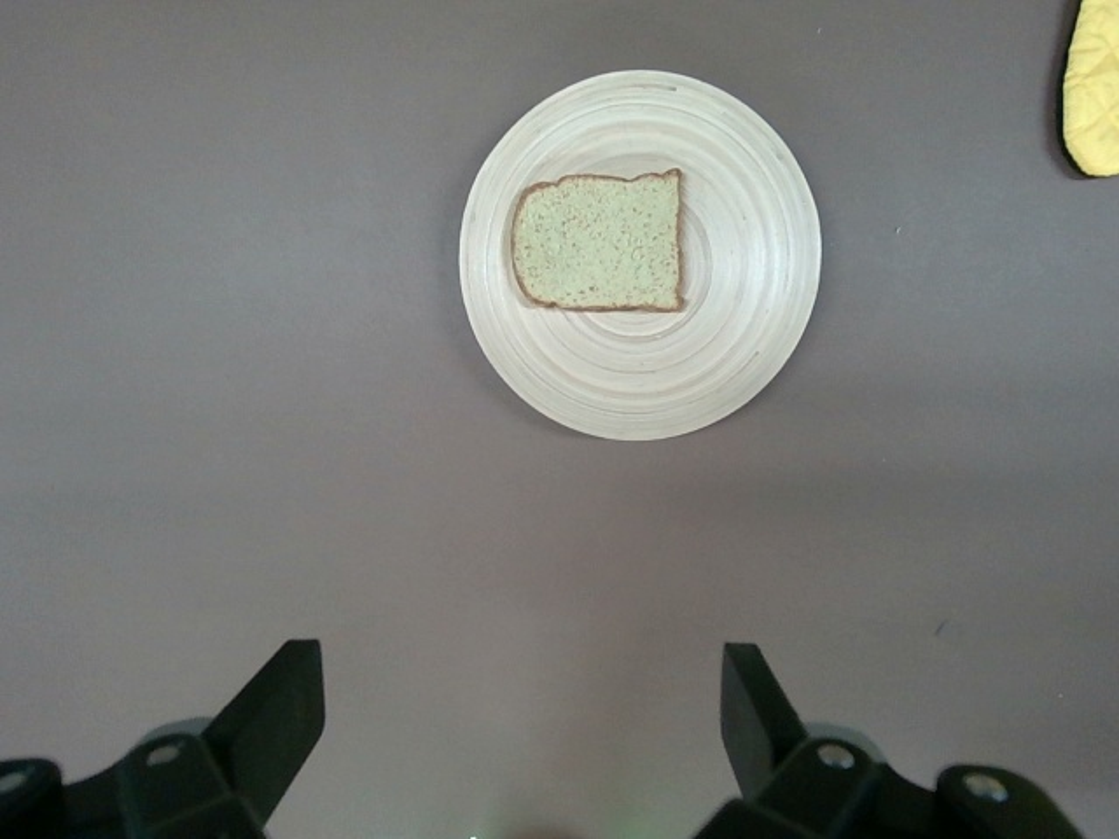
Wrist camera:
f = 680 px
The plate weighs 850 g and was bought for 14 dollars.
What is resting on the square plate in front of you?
The plate is round; a slice of bread.

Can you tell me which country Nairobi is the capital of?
Kenya

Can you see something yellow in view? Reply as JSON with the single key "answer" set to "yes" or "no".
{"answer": "yes"}

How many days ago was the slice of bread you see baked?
Can't tell from the photo.

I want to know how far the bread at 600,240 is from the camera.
56.8cm

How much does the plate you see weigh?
850 g

